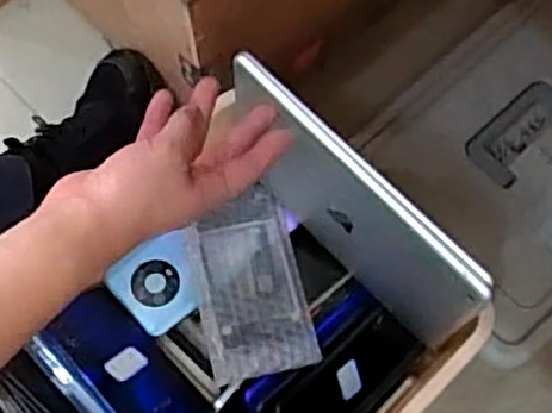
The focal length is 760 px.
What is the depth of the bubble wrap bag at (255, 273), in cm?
63.1
